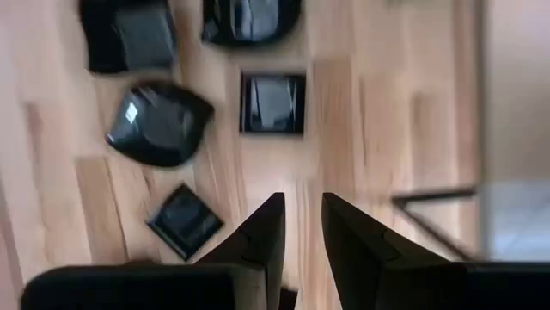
Operator: How far should the jaws open to grab the square plate?
Robot: approximately 6.3 cm
